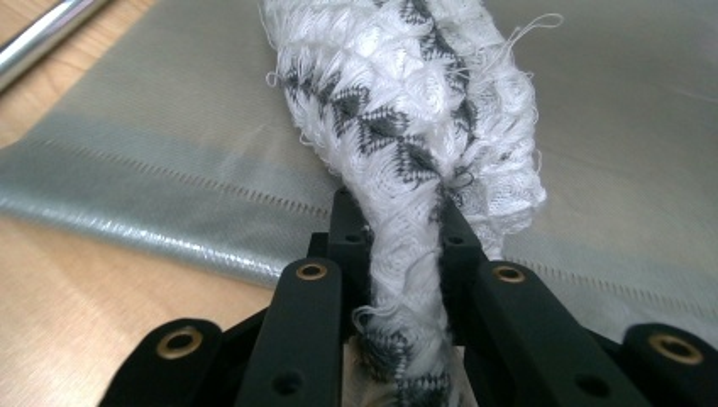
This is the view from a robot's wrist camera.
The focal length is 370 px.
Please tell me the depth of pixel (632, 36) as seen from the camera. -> Somewhere near 209 millimeters.
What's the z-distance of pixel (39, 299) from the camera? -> Pixel (39, 299) sits about 100 millimeters away.
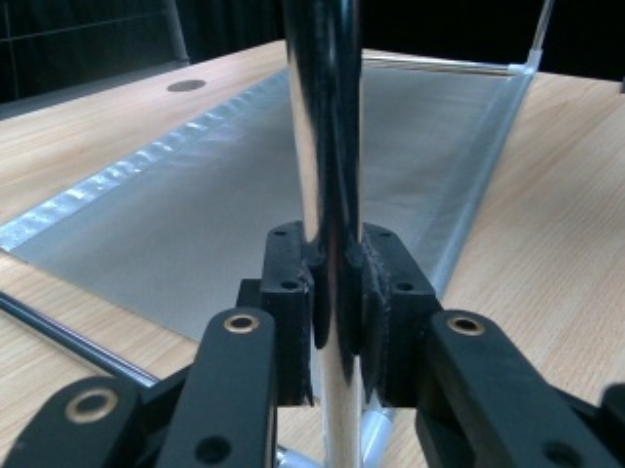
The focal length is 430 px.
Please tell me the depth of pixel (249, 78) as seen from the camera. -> Somewhere near 542 millimeters.
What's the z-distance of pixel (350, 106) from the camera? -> Pixel (350, 106) sits about 73 millimeters away.
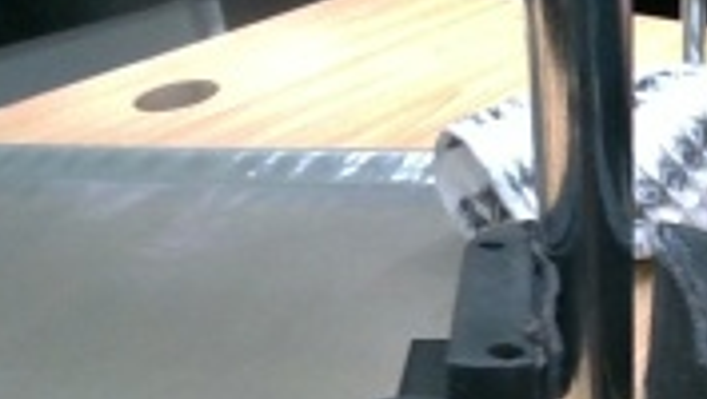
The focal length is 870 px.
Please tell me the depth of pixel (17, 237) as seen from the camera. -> Somewhere near 415 millimeters.
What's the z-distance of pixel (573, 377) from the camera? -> Pixel (573, 377) sits about 96 millimeters away.
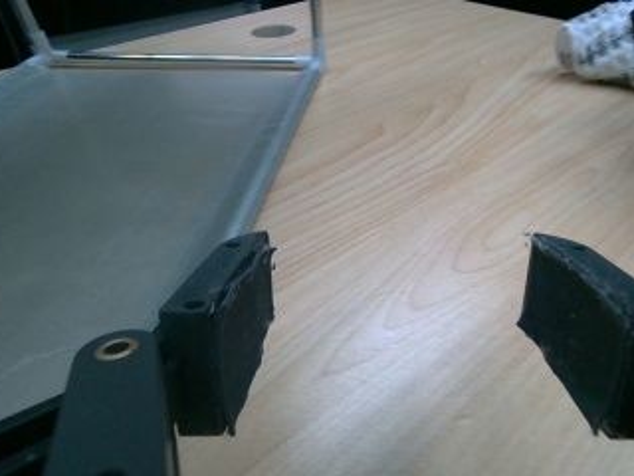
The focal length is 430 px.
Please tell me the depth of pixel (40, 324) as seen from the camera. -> Somewhere near 190 millimeters.
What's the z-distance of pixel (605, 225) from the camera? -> Pixel (605, 225) sits about 202 millimeters away.
